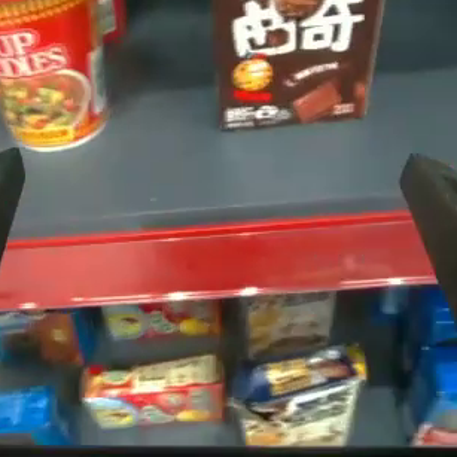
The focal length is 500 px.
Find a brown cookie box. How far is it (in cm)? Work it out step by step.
Location: (302, 18)
Edge pixels: (215, 26), (380, 26)
Apparent span = 380 - 215 = 165 px
Physical span ~ 9.2 cm
Distance from the camera = focal length * physical span / apparent span = 500 * 9.2 / 165 = 27.9 cm
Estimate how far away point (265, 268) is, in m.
0.253
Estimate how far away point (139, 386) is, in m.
0.527
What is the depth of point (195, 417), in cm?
56.1
